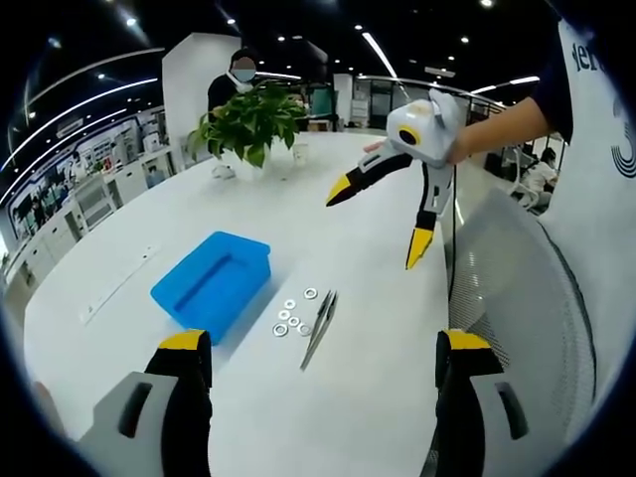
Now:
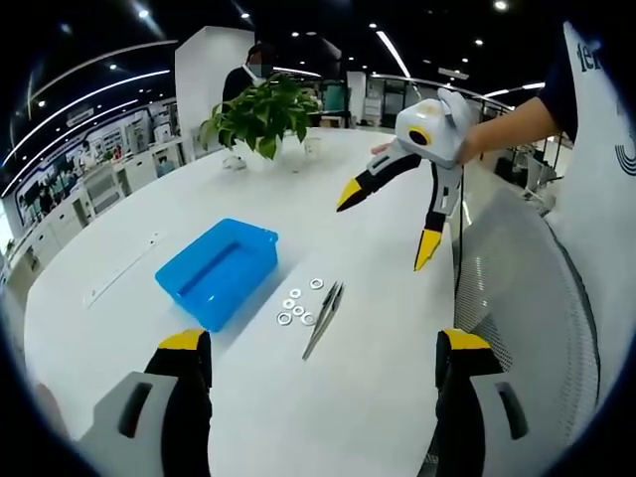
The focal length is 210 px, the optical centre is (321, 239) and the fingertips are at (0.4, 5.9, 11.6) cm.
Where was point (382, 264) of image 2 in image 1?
[375, 268]
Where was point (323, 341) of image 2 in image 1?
[320, 351]
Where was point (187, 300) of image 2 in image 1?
[182, 316]
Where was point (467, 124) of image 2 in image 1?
[457, 124]
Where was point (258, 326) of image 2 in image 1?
[255, 338]
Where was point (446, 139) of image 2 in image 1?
[436, 139]
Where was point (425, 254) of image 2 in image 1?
[417, 253]
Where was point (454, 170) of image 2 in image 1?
[445, 169]
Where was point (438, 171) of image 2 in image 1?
[429, 170]
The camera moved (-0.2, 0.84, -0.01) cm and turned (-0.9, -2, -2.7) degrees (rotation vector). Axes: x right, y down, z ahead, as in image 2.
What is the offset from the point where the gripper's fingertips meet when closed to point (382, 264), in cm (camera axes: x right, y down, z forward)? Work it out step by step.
Match in image 1: (375, 268)
Lens distortion: small
Corrected for the turn = (375, 268) rotated by (0.9, 2, 2.7) degrees = (381, 268)
Disparity in y = 268 - 264 = 4 px, too small to triangulate
Depth ≈ 32.4 cm
Right of the camera ≈ 9.6 cm
Down from the camera ≈ 4.1 cm
Offset = (right, down, depth) - fingertips = (9.6, 4.1, 32.4) - (0.4, 5.9, 11.6) = (9.2, -1.8, 20.8) cm
Between the fingers? no
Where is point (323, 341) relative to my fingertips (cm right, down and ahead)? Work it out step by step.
Match in image 1: (320, 351)
Lens distortion: small
Corrected for the turn = (320, 351) rotated by (0.9, 2, 2.7) degrees = (322, 347)
Disparity in y = 347 - 341 = 6 px, too small to triangulate
Depth ≈ 22.2 cm
Right of the camera ≈ 0.2 cm
Down from the camera ≈ 11.9 cm
Offset = (right, down, depth) - fingertips = (0.2, 11.9, 22.2) - (0.4, 5.9, 11.6) = (-0.2, 6.0, 10.6) cm
Between the fingers? no
